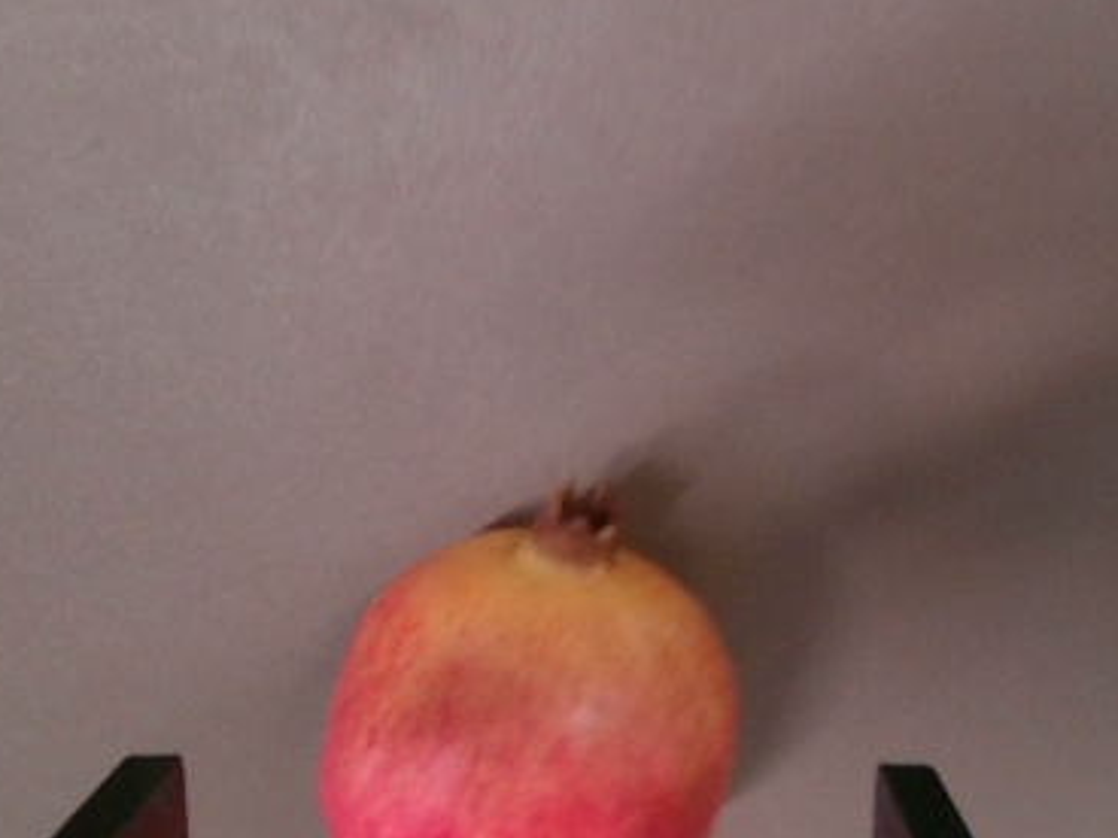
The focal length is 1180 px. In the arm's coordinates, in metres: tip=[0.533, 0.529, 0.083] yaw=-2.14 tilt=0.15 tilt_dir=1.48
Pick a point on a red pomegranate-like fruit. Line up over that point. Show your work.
Red pomegranate-like fruit: pixel (533, 727)
Spot straight below the gripper: (572, 699)
Error right in the image ≈ -0.006 m
Error up in the image ≈ -0.004 m
Image right, in the arm's axes = (cos(yaw), sin(yaw)) = (cos(-2.14), sin(-2.14)) = (-0.539, -0.842)
Image up, in the arm's axes = (-sin(yaw), cos(yaw)) = (0.842, -0.539)
Move = error right × image right + error up × image up = -0.006 × (-0.539, -0.842) + (-0.004) × (0.842, -0.539) = (0.000, 0.007) m
New position = tip + move = (0.533, 0.529) + (0.000, 0.007) = (0.533, 0.536) m
Distance to move = √(0.000² + 0.007²) = 0.007 m
Lined up to begin with (within 0.02 m)? 0.007 < 0.02, so yes
